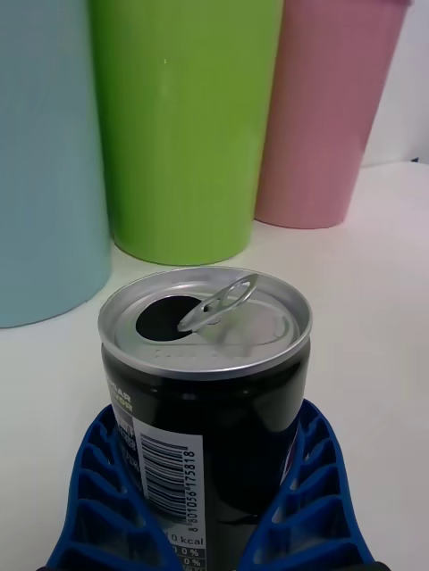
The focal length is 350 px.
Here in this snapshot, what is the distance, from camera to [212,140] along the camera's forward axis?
10.93 inches

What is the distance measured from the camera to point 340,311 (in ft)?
0.954

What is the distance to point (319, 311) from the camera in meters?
0.290

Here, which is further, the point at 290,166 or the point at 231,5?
the point at 290,166

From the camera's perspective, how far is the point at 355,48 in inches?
12.60

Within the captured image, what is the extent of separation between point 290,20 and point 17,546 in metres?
0.412

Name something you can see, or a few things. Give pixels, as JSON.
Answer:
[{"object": "can", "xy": [207, 383]}]

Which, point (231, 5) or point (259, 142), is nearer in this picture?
point (231, 5)

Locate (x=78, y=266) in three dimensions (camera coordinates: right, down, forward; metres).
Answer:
(-0.101, -0.016, 0.262)

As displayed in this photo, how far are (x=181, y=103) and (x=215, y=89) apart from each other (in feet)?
0.089

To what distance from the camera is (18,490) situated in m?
0.161

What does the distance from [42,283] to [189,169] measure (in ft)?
0.469

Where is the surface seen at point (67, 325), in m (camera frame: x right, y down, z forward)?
(-0.108, 0.028, 0.260)

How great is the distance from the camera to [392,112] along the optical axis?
64.2 cm

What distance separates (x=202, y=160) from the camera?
284 mm

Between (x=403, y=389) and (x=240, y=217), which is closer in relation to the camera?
(x=403, y=389)

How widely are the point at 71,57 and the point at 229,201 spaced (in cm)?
16.1

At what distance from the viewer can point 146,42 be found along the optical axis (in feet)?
0.773
